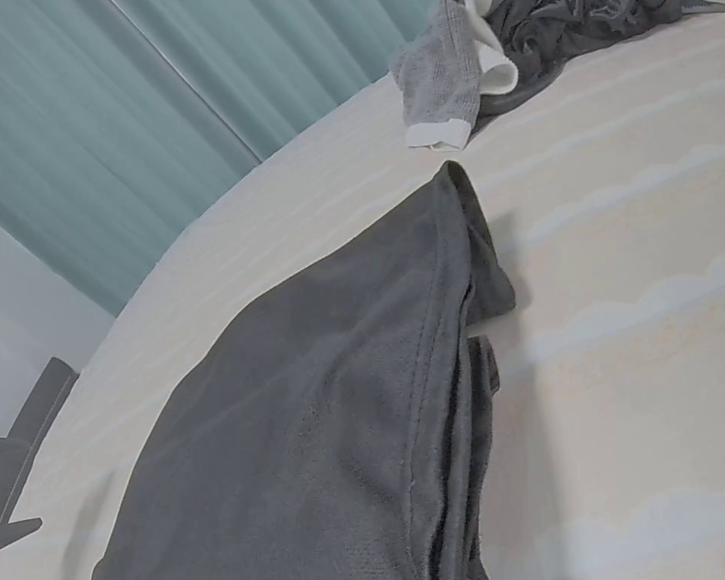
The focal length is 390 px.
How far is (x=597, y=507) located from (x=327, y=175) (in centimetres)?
54.3

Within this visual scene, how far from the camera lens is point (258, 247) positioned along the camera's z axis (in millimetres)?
529

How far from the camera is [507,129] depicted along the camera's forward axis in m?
0.309

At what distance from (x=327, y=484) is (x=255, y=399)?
0.301 ft

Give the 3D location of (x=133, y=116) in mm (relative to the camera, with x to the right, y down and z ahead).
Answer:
(-1058, -828, 1716)

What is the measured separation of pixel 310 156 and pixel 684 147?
713 mm

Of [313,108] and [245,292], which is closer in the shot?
[245,292]

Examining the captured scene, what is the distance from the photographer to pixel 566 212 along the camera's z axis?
187 mm

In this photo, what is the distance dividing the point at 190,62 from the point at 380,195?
1.656m

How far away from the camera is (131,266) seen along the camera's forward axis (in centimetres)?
230.0

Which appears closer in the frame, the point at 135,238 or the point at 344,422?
the point at 344,422

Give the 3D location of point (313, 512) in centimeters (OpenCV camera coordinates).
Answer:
(-2.1, 8.1, 13.2)

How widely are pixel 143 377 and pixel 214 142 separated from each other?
154.2cm

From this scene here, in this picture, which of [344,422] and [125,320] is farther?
[125,320]

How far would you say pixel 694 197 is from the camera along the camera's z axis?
0.140 metres

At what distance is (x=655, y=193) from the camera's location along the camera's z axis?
157mm

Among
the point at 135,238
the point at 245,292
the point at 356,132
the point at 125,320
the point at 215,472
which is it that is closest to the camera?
the point at 215,472

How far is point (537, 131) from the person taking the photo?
0.274 meters

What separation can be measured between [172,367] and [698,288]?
485 mm

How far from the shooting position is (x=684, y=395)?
0.294ft

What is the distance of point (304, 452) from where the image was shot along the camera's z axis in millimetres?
157

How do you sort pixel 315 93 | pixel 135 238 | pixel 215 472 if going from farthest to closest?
pixel 135 238 > pixel 315 93 > pixel 215 472

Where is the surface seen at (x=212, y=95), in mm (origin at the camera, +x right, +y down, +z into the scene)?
(-650, -844, 1648)
